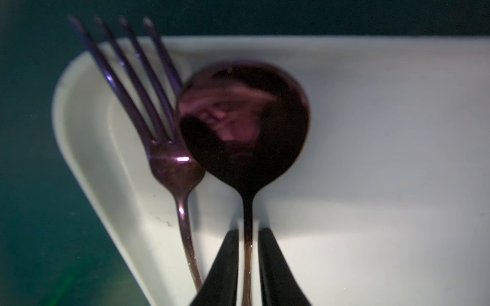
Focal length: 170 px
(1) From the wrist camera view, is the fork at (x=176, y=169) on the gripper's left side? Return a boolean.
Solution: true
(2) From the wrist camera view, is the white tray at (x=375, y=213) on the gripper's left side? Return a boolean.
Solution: false
